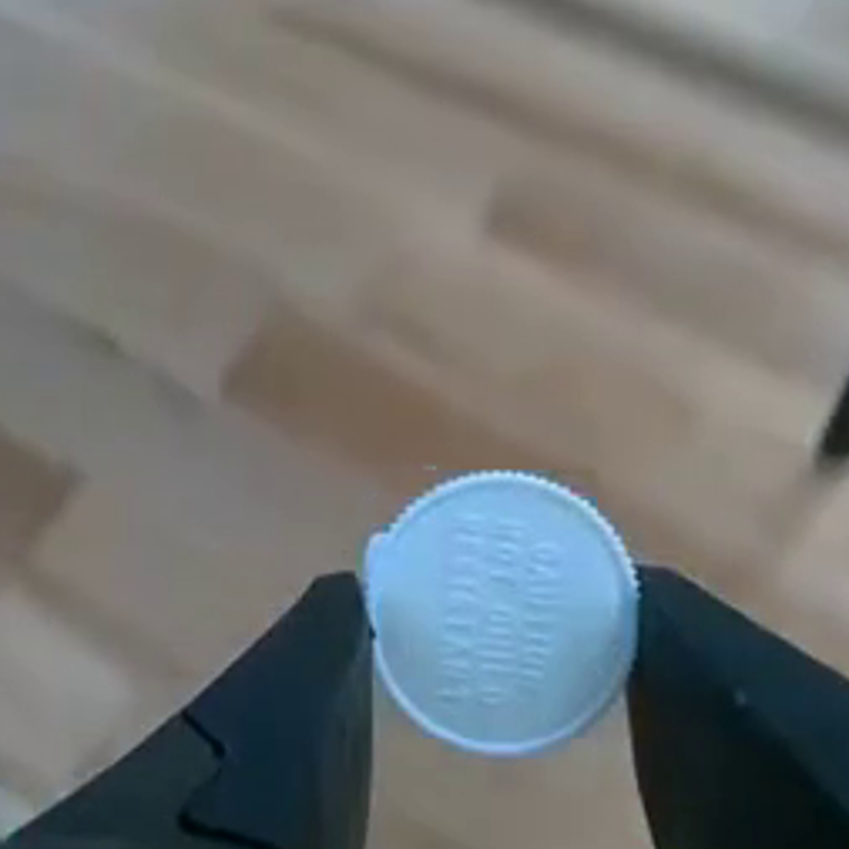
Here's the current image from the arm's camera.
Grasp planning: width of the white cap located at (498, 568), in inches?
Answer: approx. 1in
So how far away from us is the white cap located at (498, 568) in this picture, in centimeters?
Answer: approx. 10cm
